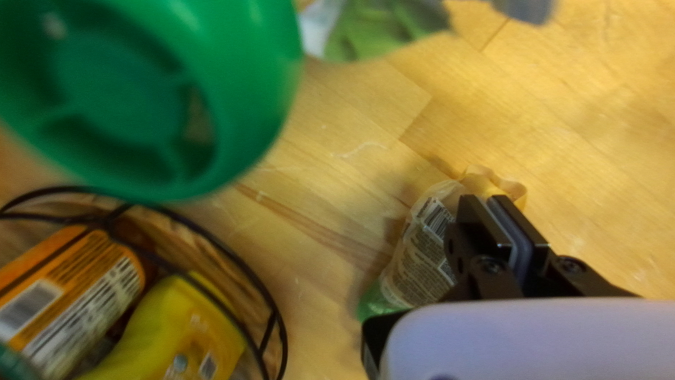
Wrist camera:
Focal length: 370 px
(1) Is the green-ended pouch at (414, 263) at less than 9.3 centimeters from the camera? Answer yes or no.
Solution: no
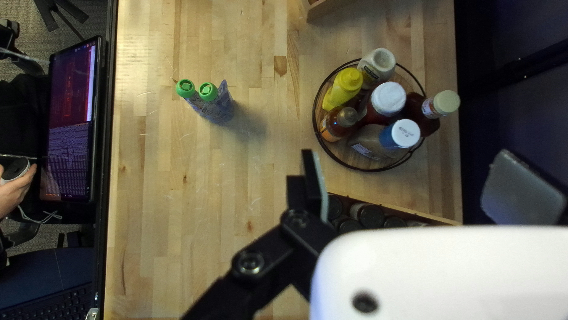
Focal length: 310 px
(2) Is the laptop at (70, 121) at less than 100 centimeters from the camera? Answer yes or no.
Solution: yes
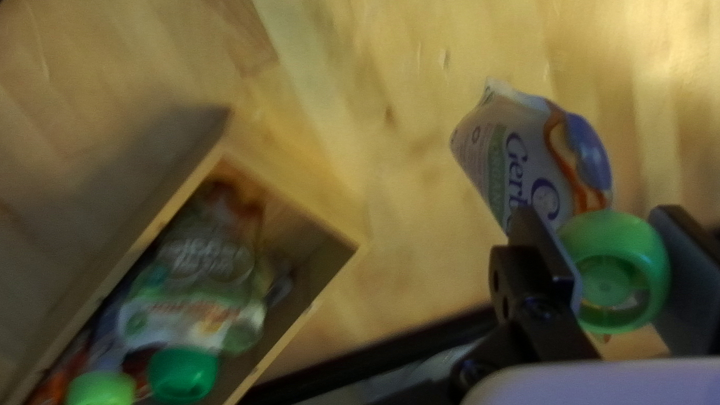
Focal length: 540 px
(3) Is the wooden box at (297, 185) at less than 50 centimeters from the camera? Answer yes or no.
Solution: yes
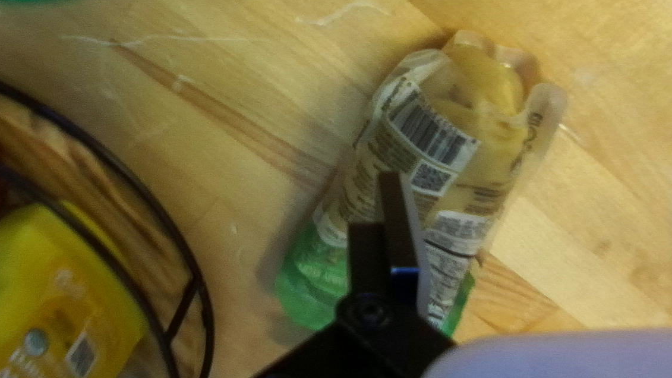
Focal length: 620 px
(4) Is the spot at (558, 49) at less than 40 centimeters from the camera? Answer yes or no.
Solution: yes
